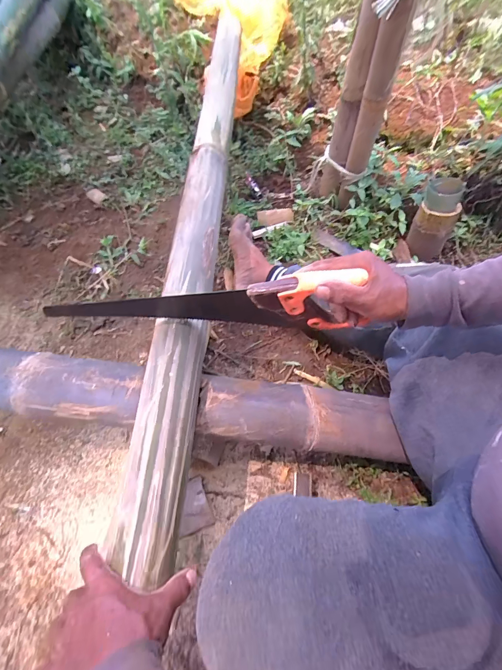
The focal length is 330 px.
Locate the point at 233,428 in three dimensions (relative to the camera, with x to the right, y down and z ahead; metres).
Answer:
(-0.025, 0.137, 0.489)

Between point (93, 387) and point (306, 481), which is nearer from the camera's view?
point (93, 387)

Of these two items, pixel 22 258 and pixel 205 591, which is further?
pixel 22 258

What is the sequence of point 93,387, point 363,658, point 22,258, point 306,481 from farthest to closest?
point 22,258 → point 306,481 → point 93,387 → point 363,658

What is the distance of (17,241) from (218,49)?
0.797 metres

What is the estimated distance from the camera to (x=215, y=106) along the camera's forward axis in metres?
0.837

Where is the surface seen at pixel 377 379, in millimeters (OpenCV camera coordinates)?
(257, 91, 678)

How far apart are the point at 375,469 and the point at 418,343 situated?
23.8 centimetres

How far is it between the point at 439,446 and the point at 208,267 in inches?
16.44

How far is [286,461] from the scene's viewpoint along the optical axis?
1.952 ft

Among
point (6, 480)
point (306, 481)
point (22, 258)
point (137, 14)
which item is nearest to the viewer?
point (306, 481)

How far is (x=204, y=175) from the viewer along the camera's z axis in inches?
24.92

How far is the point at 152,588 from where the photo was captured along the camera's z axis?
0.347 metres

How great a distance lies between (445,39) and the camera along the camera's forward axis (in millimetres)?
1045

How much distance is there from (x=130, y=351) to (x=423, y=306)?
1.935 ft

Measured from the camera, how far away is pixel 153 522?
1.232 feet

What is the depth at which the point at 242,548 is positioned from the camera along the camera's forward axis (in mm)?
205

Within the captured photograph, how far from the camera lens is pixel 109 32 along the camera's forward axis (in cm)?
135.5

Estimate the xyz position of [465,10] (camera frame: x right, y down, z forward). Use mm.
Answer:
(700, -1057, 1090)

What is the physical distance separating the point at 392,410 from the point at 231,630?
1.243 ft

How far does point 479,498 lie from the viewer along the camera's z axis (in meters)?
0.297

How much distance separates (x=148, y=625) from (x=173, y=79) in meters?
1.371

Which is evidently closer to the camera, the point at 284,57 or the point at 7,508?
the point at 7,508
